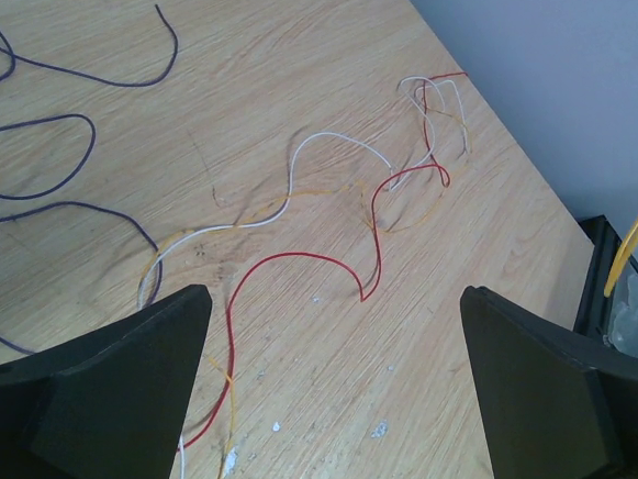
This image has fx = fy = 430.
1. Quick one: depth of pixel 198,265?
28.3 cm
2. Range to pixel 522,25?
56.2 cm
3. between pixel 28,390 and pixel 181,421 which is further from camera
pixel 181,421
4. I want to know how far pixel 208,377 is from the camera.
26.2 cm
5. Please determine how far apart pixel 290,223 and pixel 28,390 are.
27.3 cm
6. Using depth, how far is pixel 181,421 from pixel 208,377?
14.4 cm
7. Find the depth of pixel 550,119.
60.9 cm
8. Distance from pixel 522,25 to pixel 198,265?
53.8 cm
